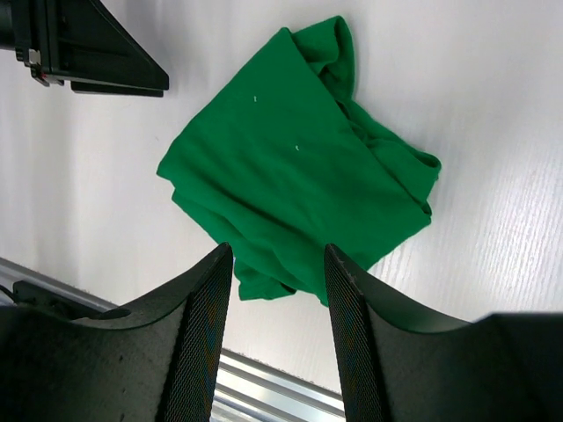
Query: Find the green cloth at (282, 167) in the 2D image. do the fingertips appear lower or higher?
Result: lower
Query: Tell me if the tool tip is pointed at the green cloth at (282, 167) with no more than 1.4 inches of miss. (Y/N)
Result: N
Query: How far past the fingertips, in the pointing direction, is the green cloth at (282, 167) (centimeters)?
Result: 12.3 centimeters
